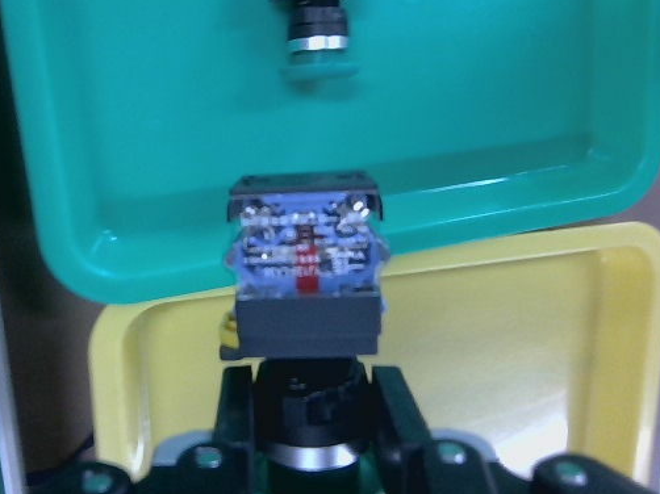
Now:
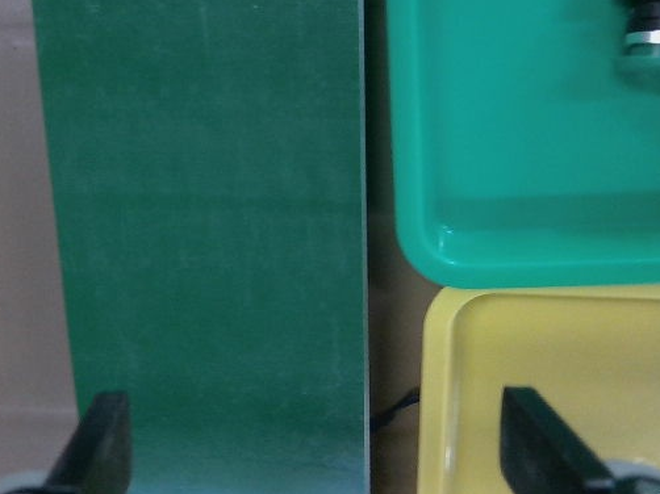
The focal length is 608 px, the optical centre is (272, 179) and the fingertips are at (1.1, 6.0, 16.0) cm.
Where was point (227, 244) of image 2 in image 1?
out of view
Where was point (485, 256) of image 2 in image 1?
[150, 263]
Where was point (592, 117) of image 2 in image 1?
[264, 124]
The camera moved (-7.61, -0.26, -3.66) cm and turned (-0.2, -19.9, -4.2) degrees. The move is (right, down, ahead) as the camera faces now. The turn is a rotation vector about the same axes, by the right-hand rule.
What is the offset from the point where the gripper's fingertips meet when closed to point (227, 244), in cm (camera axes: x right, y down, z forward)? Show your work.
Match in image 1: out of view, so can't triangulate
Estimated depth ≈ 28.9 cm
Right of the camera = (x − centre x) × depth / focal length = (227 − 272) × 28.9 / 608 = -2.1 cm
Down from the camera = (y − centre y) × depth / focal length = (244 − 179) × 28.9 / 608 = 3.1 cm
Offset = (right, down, depth) − fingertips = (-2.1, 3.1, 28.9) − (1.1, 6.0, 16.0) = (-3.2, -2.9, 12.9) cm
Would the fingertips close on that exact spot? no
